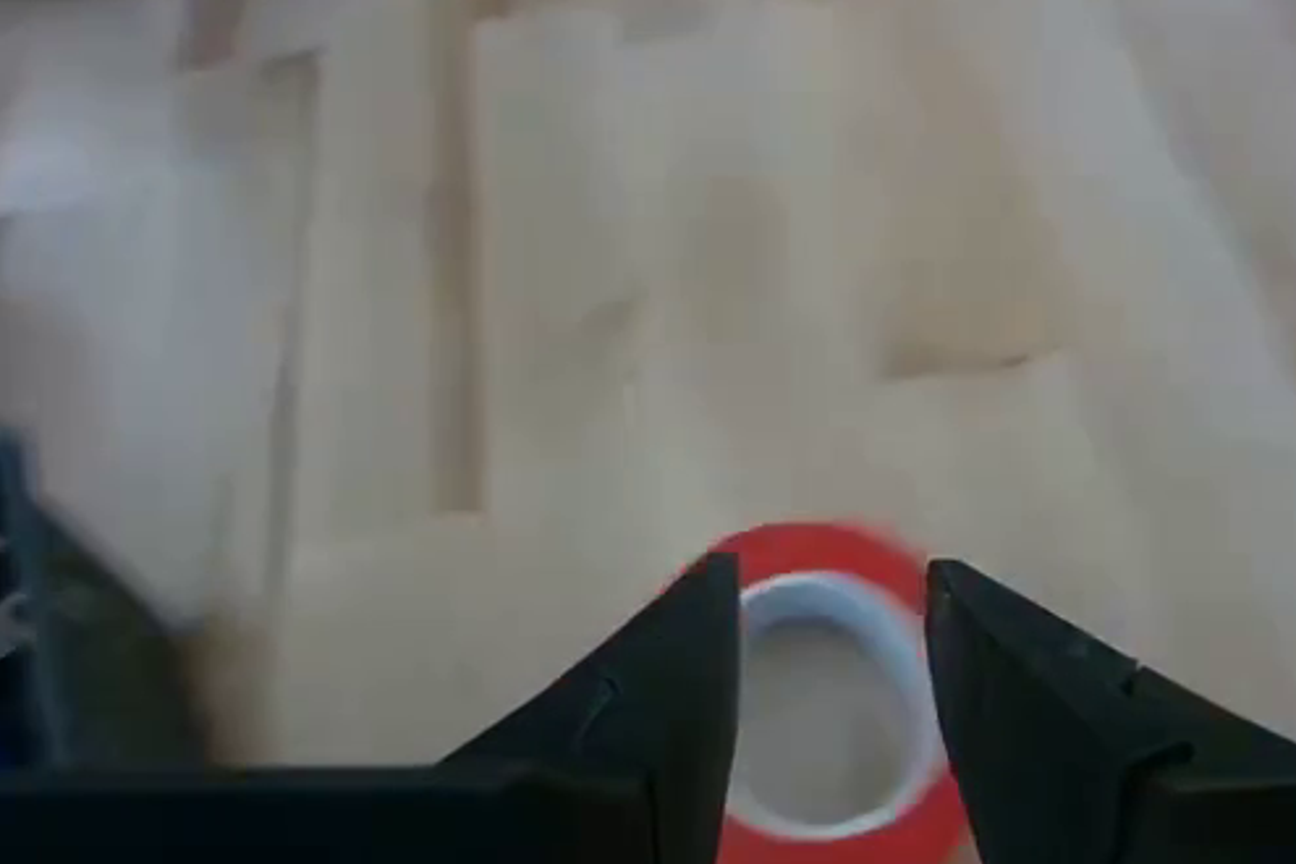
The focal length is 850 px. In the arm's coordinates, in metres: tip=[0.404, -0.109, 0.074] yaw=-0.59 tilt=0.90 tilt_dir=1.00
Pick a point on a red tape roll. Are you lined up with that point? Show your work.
Red tape roll: pixel (812, 687)
Spot straight below the gripper: (820, 718)
Error right in the image ~ -0.001 m
Error up in the image ~ 0.007 m
Image right, in the arm's axes = (cos(yaw), sin(yaw)) = (cos(-0.59), sin(-0.59)) = (0.831, -0.556)
Image up, in the arm's axes = (-sin(yaw), cos(yaw)) = (0.556, 0.831)
Move = error right * image right + error up * image up = -0.001 * (0.831, -0.556) + 0.007 * (0.556, 0.831) = (0.003, 0.006) m
Target = tip + move = (0.404, -0.109) + (0.003, 0.006) = (0.407, -0.103) m
Distance to move = sqrt(0.003**2 + 0.006**2) = 0.007 m
Lined up (within 0.02 m)? 0.007 < 0.02, so yes
